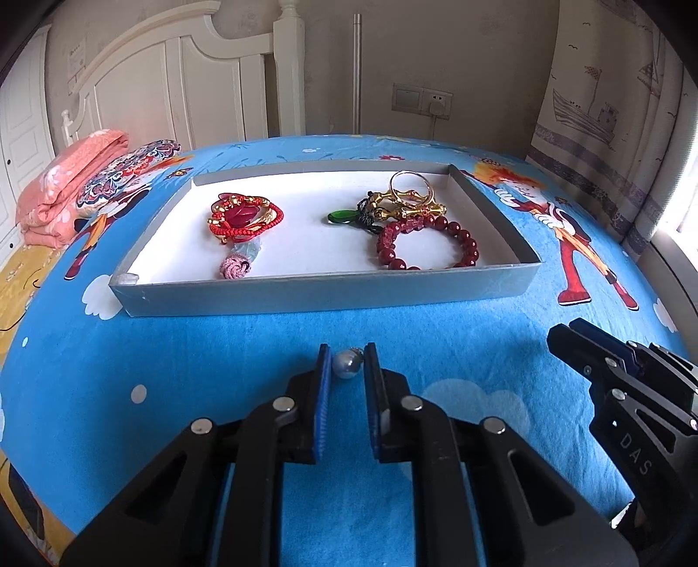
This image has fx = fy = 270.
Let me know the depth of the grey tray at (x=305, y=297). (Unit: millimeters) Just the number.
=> 147
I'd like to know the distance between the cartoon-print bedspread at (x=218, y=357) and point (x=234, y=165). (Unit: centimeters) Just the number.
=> 32
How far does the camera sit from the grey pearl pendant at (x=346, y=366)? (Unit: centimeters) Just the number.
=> 12
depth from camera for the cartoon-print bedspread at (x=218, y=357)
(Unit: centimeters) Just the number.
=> 14
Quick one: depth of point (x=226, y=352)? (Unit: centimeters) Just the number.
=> 14
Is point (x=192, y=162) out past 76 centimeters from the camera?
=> no
